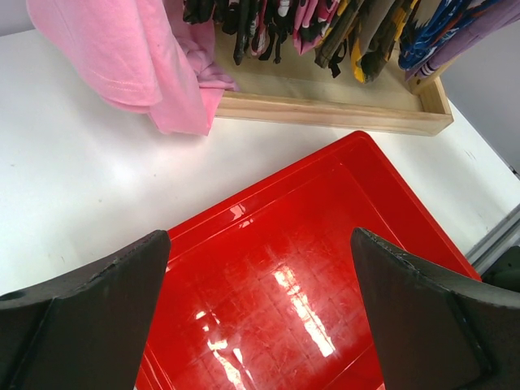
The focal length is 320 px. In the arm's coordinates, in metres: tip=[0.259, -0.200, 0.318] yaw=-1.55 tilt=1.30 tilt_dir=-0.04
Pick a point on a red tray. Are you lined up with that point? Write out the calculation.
Red tray: at (341, 203)
Where the gripper would land if lowered straight down: (207, 298)
Offset right in the picture ≈ 0.212 m
Offset up in the picture ≈ 0.156 m
Picture right, in the arm's axes = (cos(yaw), sin(yaw)) = (cos(-1.55), sin(-1.55)) = (0.021, -1.000)
Picture up, in the arm's axes = (-sin(yaw), cos(yaw)) = (1.000, 0.021)
Move = offset right × picture right + offset up × picture up = 0.212 × (0.021, -1.000) + 0.156 × (1.000, 0.021) = (0.160, -0.209) m
Target = tip + move = (0.259, -0.200) + (0.160, -0.209) = (0.419, -0.409) m
Length of the move = √(0.160² + (-0.209)²) = 0.263 m
Lined up (within 0.02 m)? 0.263 ≥ 0.02, so no
